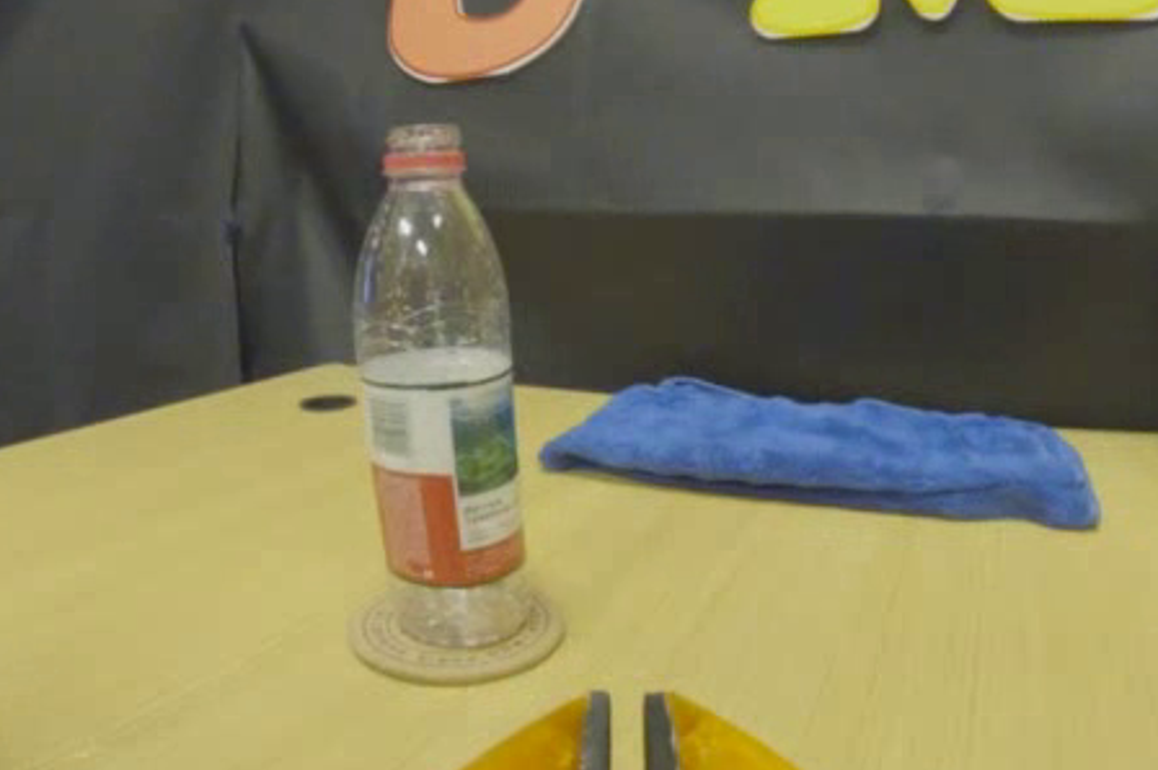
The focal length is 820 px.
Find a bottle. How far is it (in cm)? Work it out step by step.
Location: (432, 280)
Opposite edges: (364, 393), (513, 380)
Span in pixels = √((513 − 364)² + (393 − 380)²) = 150 px
Real span ≈ 5.5 cm
Distance from the camera = focal length × real span / span in pixels = 820 × 5.5 / 150 = 30.1 cm
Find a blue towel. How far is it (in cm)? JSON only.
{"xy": [869, 456], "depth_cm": 50.5}
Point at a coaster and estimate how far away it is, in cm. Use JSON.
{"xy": [396, 655], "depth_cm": 29.8}
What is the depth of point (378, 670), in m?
0.289
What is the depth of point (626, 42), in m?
0.737
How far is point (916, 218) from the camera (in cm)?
61.9
